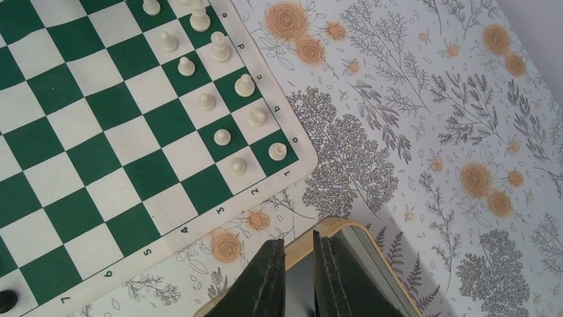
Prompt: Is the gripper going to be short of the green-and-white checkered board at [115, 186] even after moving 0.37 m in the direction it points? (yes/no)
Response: No

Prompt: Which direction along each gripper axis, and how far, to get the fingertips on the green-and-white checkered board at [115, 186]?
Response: Left 0.176 m; down 0.085 m; forward 0.165 m

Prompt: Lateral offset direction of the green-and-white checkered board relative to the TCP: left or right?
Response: left

